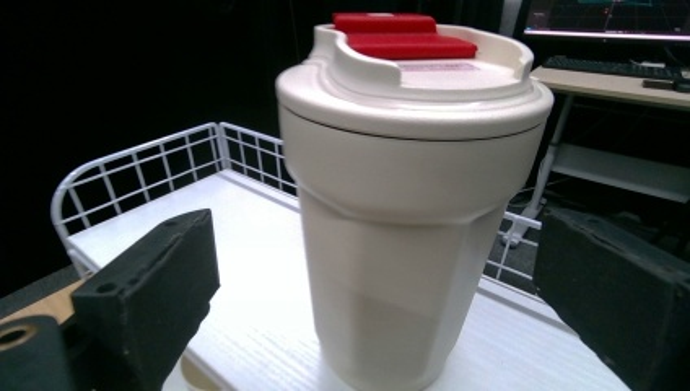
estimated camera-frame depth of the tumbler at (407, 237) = 10.7 centimeters
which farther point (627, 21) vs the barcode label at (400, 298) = not in frame
